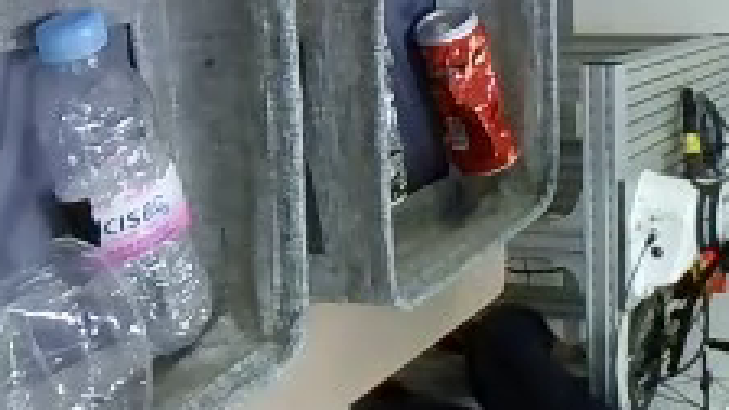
The bottle near (105, 144) is approximately 2 in in width.
